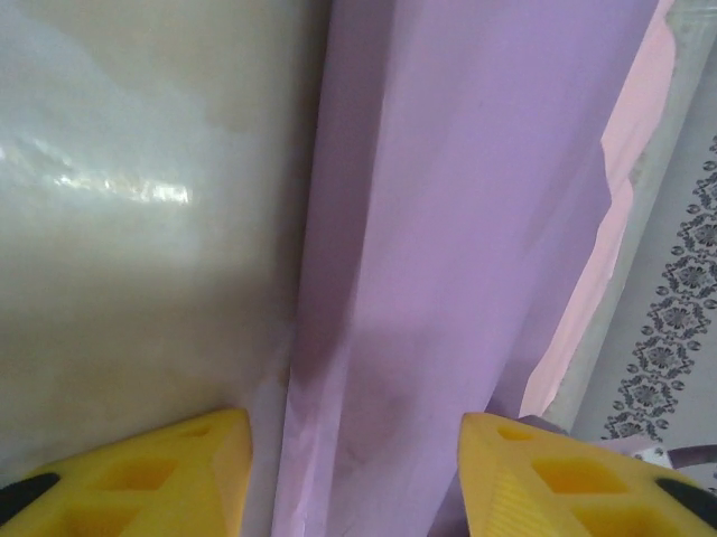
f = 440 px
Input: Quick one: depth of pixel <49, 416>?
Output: 6.4 centimeters.
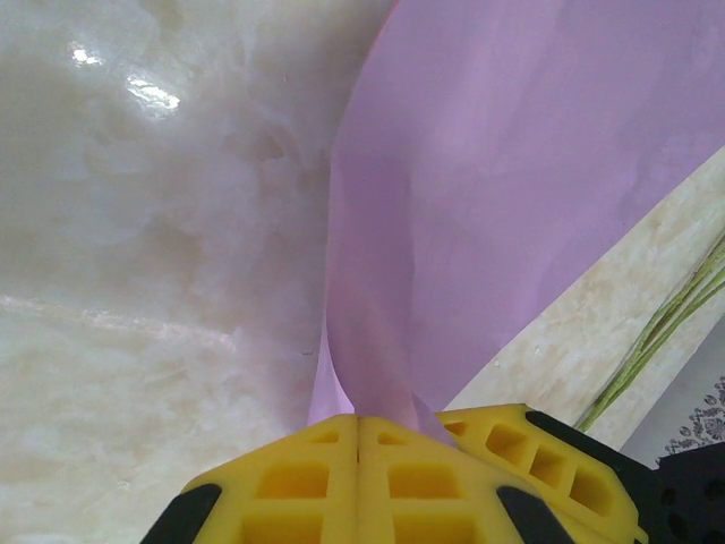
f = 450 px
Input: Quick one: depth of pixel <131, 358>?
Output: 18.4 centimeters.
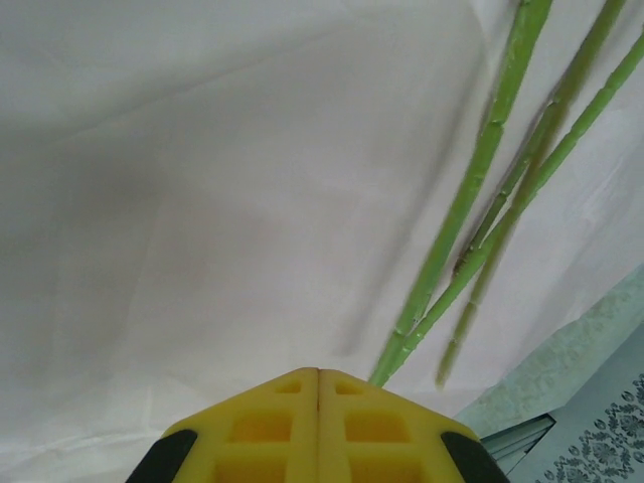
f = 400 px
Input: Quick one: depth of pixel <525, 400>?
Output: 41.4 centimeters.
